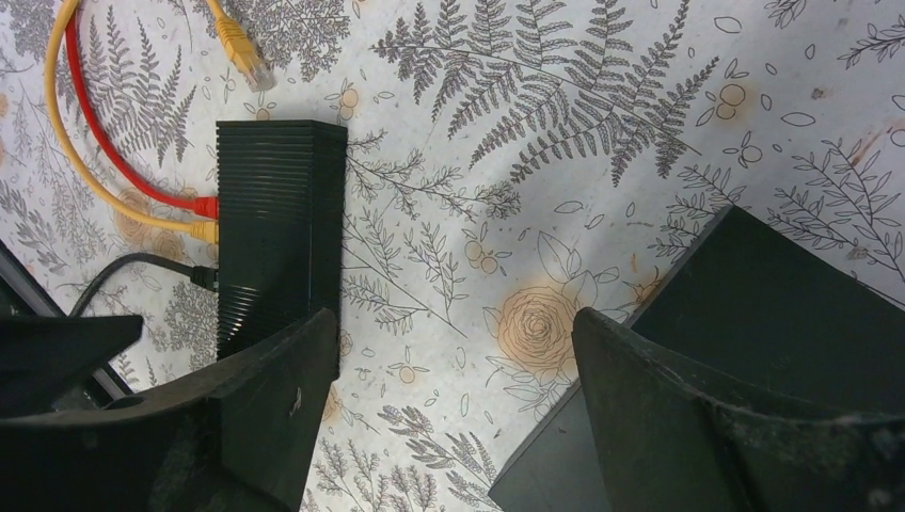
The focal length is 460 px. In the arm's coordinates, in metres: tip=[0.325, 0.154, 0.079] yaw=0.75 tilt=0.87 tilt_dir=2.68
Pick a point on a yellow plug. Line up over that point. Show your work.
Yellow plug: at (240, 48)
Going straight down, the gripper lands at: (517, 288)
Gap right in the image ≈ -0.158 m
Gap up in the image ≈ 0.131 m
Image right, in the arm's axes = (cos(yaw), sin(yaw)) = (cos(0.75), sin(0.75)) = (0.732, 0.682)
Image up, in the arm's axes = (-sin(yaw), cos(yaw)) = (-0.682, 0.732)
Move = gap right · image right + gap up · image up = -0.158 · (0.732, 0.682) + 0.131 · (-0.682, 0.732) = (-0.205, -0.012) m
Target = tip + move = (0.325, 0.154) + (-0.205, -0.012) = (0.120, 0.142) m
Length of the move = √((-0.205)² + (-0.012)²) = 0.205 m
Already lined up (within 0.02 m)? 0.205 ≥ 0.02, so no
